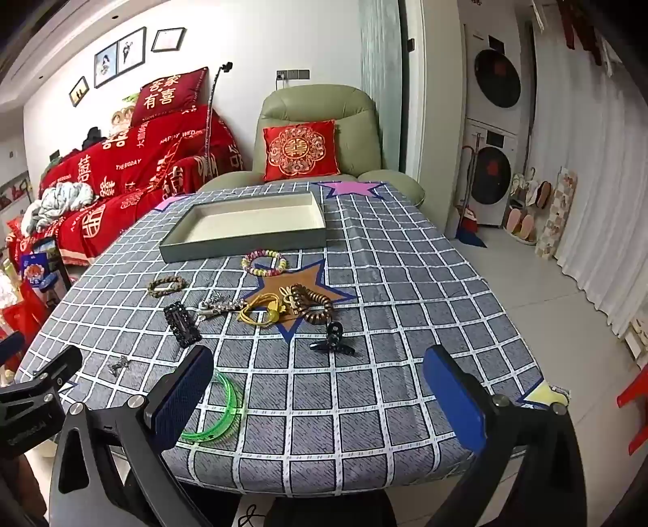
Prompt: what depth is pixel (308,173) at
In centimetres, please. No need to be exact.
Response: 121

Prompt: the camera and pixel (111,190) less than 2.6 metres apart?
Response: yes

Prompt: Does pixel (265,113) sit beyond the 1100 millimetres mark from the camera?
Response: yes

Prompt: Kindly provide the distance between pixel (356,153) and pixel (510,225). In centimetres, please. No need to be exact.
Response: 157

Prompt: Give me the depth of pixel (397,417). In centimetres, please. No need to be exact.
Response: 18

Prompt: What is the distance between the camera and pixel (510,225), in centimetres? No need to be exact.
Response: 170

